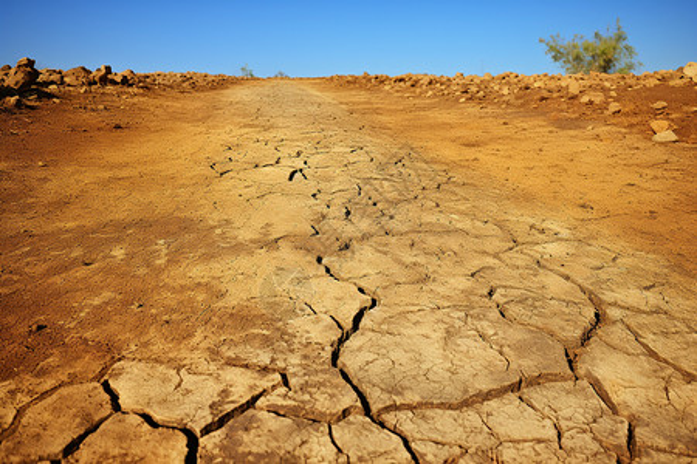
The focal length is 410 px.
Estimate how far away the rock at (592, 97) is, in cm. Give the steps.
Edge pixels: (580, 98), (605, 98)
Real size ≈ 37.4 cm
Apparent size = 605 - 580 = 25 px
Distance = focal length * real size / apparent size = 410 * 37.4 / 25 = 613.4 cm
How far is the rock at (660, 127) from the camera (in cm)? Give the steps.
Edge pixels: (649, 126), (671, 126)
Real size ≈ 25.2 cm
Apparent size = 671 - 649 = 22 px
Distance = focal length * real size / apparent size = 410 * 25.2 / 22 = 469.6 cm
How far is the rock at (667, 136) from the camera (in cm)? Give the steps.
Edge pixels: (651, 138), (678, 136)
Real size ≈ 28.8 cm
Apparent size = sqrt((678 - 651)^2 + (138 - 136)^2) = 27 px
Distance = focal length * real size / apparent size = 410 * 28.8 / 27 = 437.3 cm
